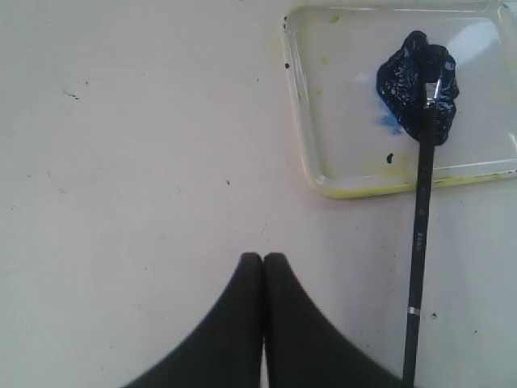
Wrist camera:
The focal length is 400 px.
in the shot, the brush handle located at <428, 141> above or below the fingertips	above
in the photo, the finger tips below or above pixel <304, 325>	above
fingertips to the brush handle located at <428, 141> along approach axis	25 cm
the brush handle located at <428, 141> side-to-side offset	right: 15 cm
